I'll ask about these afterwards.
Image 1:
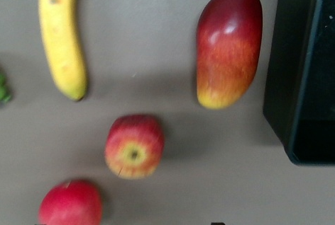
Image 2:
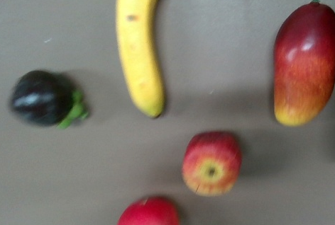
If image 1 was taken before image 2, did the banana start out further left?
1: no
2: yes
2: yes
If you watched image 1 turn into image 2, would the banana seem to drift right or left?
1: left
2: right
2: right
